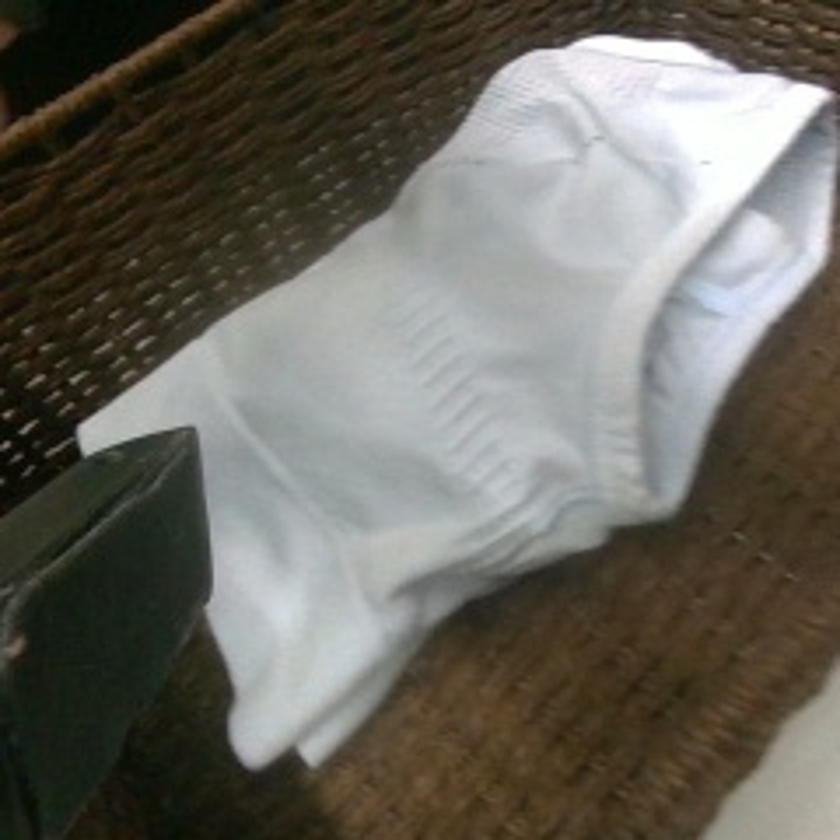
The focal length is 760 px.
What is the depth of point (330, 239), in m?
0.331
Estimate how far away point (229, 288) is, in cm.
31.2
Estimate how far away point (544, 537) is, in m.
0.220
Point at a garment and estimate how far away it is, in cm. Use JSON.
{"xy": [502, 383], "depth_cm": 22.0}
